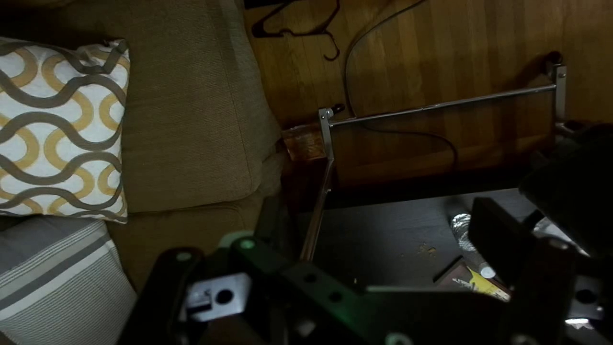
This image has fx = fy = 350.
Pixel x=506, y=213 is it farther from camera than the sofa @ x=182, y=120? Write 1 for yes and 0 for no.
0
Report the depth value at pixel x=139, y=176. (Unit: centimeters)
91.3 cm, roughly.
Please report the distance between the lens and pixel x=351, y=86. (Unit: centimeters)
The depth is 126.1 cm.
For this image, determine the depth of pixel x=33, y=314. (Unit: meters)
I'd estimate 0.823 m.
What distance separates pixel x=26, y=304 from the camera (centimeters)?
Close to 80.3 cm.
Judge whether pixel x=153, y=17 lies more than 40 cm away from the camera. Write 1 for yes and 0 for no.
1
